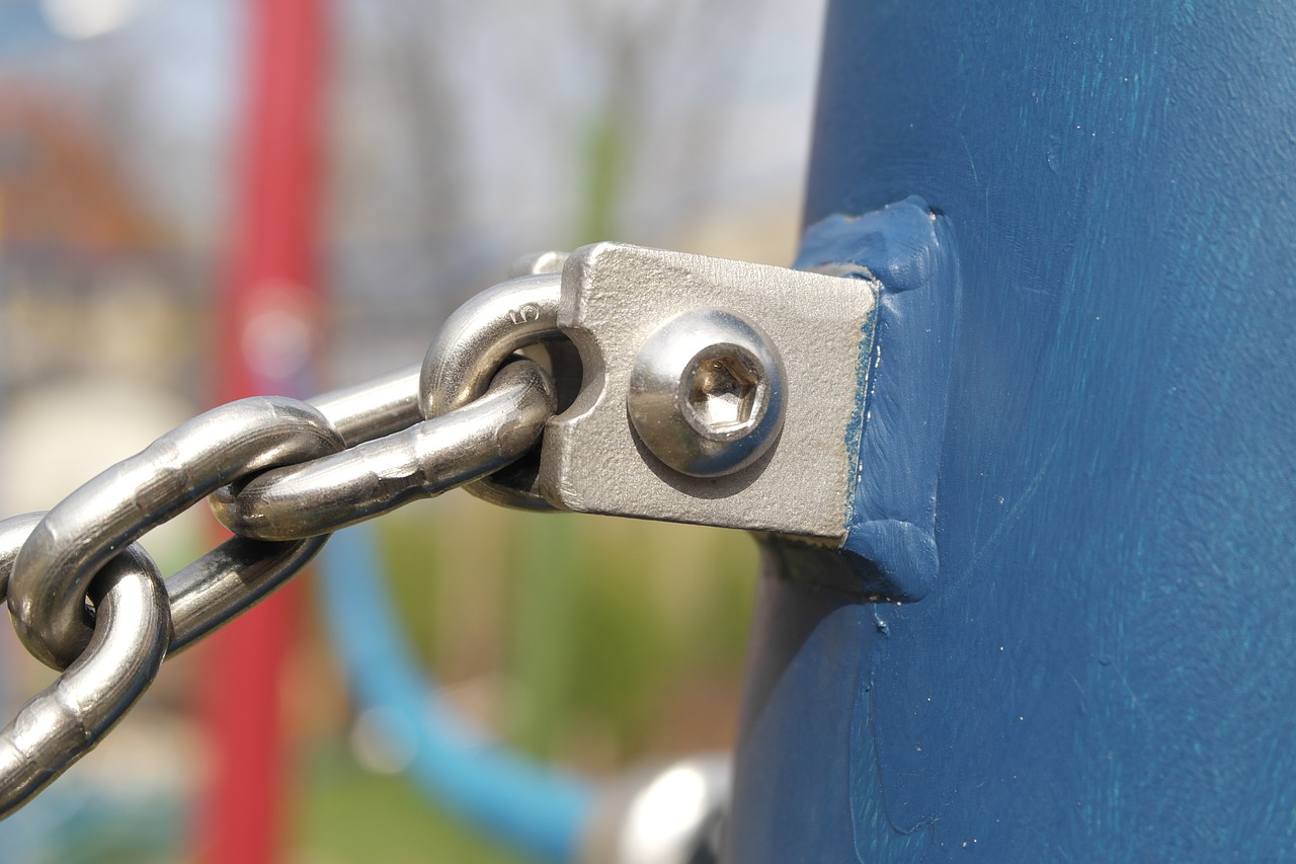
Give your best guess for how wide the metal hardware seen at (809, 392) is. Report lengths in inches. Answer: 0.9 inches
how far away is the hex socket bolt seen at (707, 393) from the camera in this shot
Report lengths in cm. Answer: 15.5 centimeters
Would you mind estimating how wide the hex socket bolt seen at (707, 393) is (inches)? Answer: 0.6 inches
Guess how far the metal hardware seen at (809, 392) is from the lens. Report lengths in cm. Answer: 16.0 centimeters
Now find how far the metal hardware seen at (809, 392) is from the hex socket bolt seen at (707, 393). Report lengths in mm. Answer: 10 millimeters
